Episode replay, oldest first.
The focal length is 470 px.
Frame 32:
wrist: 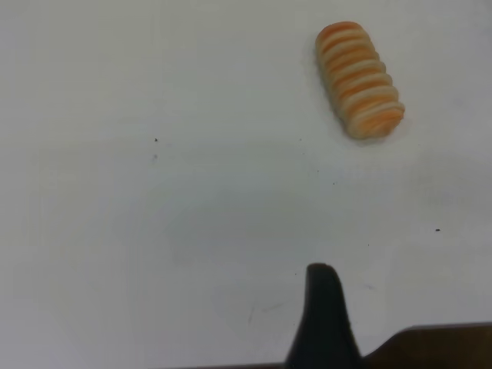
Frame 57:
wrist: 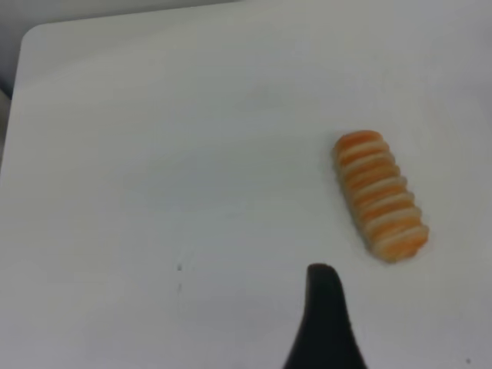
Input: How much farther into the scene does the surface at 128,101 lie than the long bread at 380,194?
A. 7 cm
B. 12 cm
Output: B
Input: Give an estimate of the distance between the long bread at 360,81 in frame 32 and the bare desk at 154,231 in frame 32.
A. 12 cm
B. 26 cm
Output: B
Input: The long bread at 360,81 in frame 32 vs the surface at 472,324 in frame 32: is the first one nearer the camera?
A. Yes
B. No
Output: B
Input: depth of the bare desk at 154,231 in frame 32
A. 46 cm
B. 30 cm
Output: A
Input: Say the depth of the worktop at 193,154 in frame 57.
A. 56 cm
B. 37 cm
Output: A
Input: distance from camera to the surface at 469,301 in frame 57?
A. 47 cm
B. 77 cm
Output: A
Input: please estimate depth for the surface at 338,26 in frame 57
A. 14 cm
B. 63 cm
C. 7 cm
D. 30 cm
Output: B
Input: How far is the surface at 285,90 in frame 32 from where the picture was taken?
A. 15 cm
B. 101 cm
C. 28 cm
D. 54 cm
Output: D
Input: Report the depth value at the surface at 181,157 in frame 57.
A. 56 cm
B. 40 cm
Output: A
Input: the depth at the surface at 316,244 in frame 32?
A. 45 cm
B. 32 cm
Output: A
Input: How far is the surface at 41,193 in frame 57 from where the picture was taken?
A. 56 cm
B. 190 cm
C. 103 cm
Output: A
